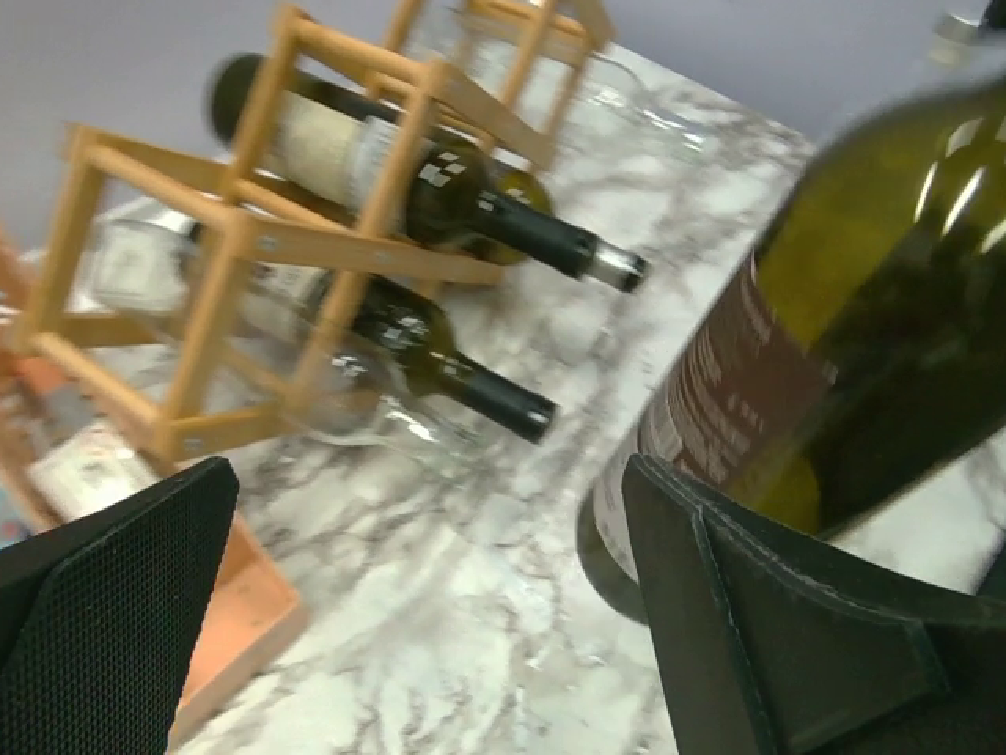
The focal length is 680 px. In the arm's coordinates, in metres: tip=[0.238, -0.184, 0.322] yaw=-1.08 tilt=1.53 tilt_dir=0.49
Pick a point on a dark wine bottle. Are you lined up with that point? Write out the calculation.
Dark wine bottle: at (910, 315)
Going straight down, the gripper lands at: (438, 745)
Error right in the picture ≈ 0.110 m
Error up in the picture ≈ 0.031 m
Picture right, in the arm's axes = (cos(yaw), sin(yaw)) = (cos(-1.08), sin(-1.08)) = (0.471, -0.882)
Picture up, in the arm's axes = (-sin(yaw), cos(yaw)) = (0.882, 0.471)
Move = error right × picture right + error up × picture up = 0.110 × (0.471, -0.882) + 0.031 × (0.882, 0.471) = (0.079, -0.082) m
New position = tip + move = (0.238, -0.184) + (0.079, -0.082) = (0.317, -0.266) m
Distance to move = √(0.079² + (-0.082)²) = 0.114 m
Lined up (within 0.02 m)? 0.114 ≥ 0.02, so no
